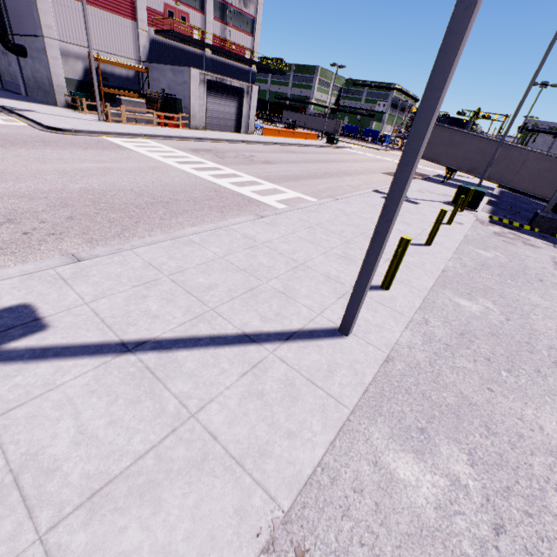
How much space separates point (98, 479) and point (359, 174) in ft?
76.3

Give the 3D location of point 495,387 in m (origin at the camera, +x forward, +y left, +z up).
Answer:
(4.21, -3.28, -1.65)

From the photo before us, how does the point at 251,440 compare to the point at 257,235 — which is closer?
the point at 251,440

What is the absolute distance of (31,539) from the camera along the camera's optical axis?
6.48ft

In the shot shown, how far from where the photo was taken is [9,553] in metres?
1.90

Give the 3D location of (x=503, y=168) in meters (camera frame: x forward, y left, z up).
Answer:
(21.08, -17.03, 8.33)

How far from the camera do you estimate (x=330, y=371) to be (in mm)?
3762

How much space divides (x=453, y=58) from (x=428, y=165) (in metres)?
46.0

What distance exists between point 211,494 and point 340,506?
1.19 meters

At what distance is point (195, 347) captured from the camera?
3.72m

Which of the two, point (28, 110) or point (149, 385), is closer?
point (149, 385)

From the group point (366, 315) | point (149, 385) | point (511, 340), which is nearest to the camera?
point (149, 385)

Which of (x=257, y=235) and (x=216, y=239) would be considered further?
(x=257, y=235)

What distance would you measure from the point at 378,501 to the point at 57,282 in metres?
5.20

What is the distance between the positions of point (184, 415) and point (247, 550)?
49.9 inches

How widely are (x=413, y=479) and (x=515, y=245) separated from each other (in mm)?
12068

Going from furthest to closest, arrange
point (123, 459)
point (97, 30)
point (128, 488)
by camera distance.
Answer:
1. point (97, 30)
2. point (123, 459)
3. point (128, 488)

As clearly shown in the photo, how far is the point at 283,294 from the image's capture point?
5160 mm

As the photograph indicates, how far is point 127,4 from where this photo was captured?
25578mm

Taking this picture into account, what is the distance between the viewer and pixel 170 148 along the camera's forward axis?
1789 centimetres

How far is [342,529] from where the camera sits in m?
2.43

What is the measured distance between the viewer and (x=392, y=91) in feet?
259

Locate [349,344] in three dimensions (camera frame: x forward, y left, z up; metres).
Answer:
(4.29, -1.09, -1.01)
